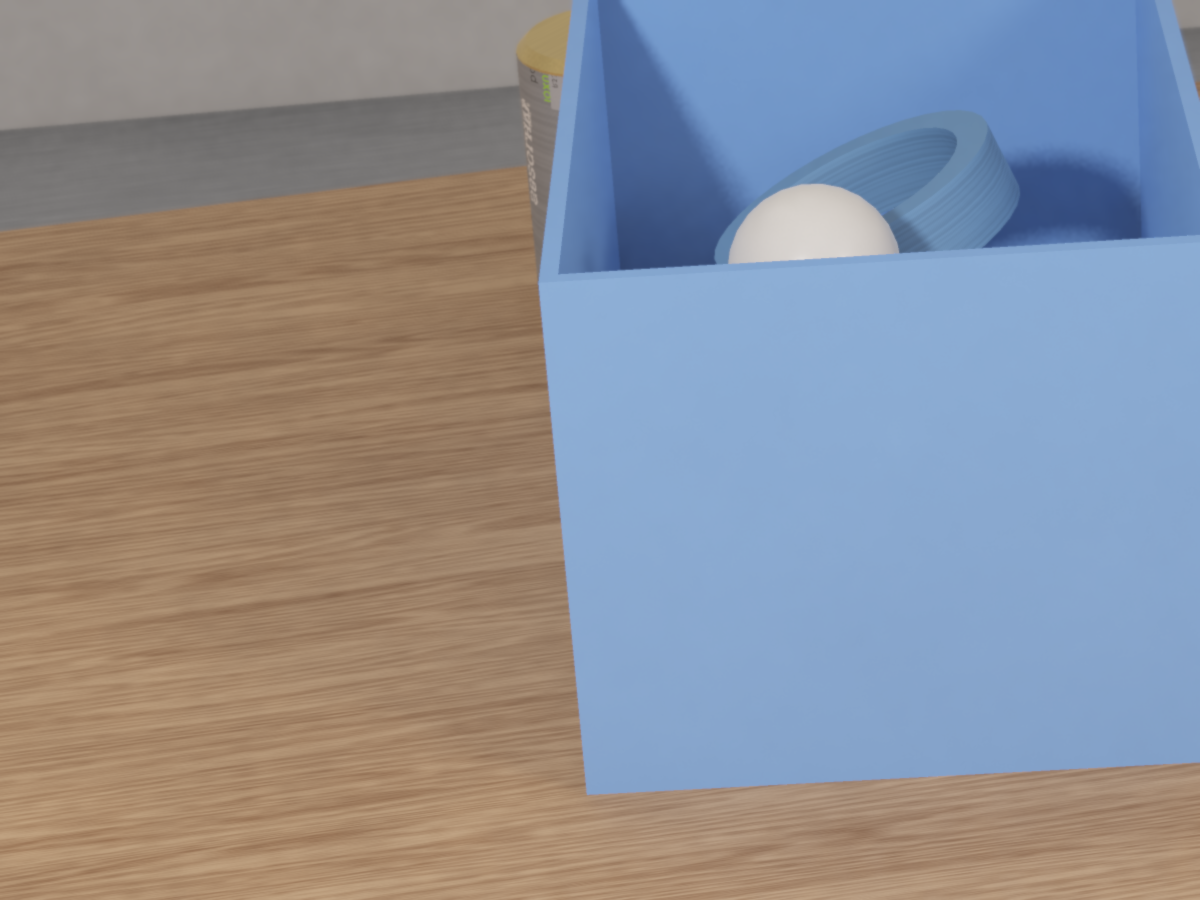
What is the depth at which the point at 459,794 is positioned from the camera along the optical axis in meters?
1.265

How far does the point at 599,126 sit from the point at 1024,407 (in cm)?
28.0

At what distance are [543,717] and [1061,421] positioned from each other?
0.207m

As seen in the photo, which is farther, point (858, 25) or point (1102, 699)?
point (858, 25)

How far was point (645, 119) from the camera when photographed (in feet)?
4.850

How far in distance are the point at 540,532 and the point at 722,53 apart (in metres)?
0.186

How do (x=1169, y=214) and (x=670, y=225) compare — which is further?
(x=670, y=225)

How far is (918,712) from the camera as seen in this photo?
1243 millimetres

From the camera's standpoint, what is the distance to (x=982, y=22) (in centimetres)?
145.8

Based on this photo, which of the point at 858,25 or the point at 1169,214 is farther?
the point at 858,25

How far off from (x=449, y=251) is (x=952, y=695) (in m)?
0.481

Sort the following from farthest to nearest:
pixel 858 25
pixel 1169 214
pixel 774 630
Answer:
pixel 858 25, pixel 1169 214, pixel 774 630

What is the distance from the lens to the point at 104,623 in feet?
4.558

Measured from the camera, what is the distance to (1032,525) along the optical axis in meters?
1.214

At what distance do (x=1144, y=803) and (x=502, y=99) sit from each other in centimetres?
258.8

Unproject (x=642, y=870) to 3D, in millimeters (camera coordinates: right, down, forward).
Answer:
(13, 124, 1216)

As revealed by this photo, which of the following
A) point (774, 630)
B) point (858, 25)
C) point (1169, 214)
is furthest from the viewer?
point (858, 25)

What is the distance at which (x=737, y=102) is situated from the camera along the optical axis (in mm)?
1474

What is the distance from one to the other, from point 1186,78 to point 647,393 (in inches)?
8.60

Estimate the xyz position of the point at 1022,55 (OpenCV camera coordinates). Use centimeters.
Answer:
(15.0, -14.0, 146.3)

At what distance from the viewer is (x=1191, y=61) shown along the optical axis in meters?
3.712

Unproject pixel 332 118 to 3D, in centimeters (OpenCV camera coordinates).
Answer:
(-24.4, -30.2, 375.8)

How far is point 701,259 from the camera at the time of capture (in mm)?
1501
